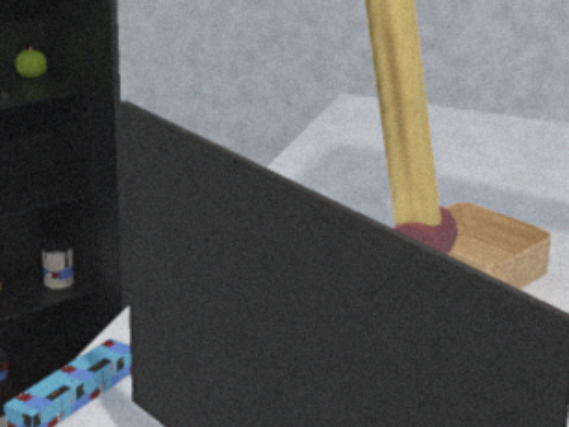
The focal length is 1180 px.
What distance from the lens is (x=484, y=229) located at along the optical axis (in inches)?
80.19

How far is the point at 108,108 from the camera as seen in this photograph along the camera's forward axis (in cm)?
268.2

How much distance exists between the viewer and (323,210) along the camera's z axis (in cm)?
106.8

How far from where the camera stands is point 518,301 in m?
0.907

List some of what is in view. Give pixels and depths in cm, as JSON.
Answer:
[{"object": "monitor", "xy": [343, 398], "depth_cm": 111.5}, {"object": "box", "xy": [67, 390], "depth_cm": 154.4}]

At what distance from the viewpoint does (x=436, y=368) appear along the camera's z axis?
3.284 ft

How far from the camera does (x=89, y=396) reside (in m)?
1.584

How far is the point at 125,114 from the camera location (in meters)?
1.299
